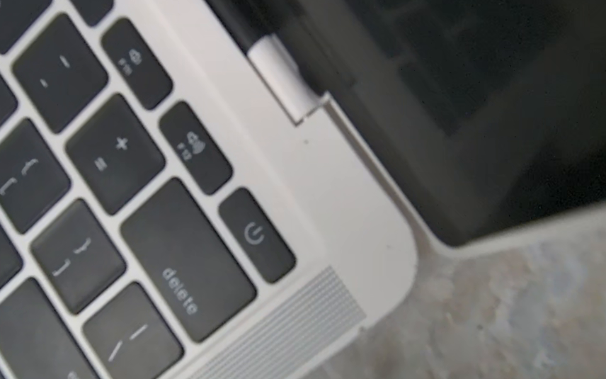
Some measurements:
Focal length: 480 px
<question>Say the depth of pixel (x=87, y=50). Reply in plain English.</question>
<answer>Pixel (x=87, y=50) sits 9.3 cm from the camera.</answer>
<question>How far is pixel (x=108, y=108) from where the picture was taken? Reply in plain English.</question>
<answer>Relative to the camera, pixel (x=108, y=108) sits at a depth of 9.2 cm.</answer>
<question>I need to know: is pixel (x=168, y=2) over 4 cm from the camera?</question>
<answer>Yes</answer>
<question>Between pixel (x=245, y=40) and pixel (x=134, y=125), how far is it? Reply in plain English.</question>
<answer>Pixel (x=134, y=125) and pixel (x=245, y=40) sit about 2.7 cm from each other.</answer>
